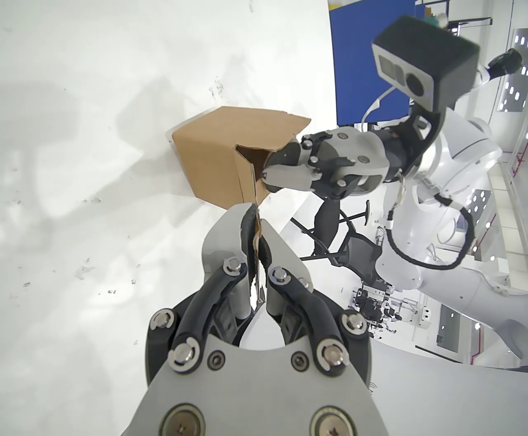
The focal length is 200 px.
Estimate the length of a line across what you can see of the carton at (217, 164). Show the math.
Real span ≈ 12.1 cm
Edge pixels: (198, 198), (249, 108)
Span in pixels = √((249 − 198)² + (198 − 108)²) = 103 px
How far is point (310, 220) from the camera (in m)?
2.270
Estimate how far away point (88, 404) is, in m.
0.188
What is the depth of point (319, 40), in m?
0.407
